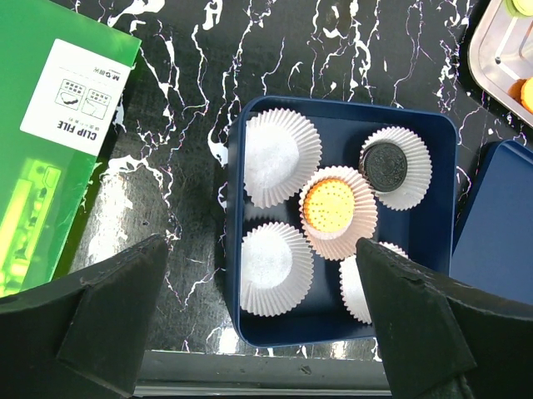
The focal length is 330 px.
(1) Of the left or right border of the picture, which does the blue lid at pixel (x=493, y=253) sit nearer to?
Solution: Right
(2) Which side edge of the image is the blue lid at pixel (x=493, y=253) close to, left or right?
Solution: Right
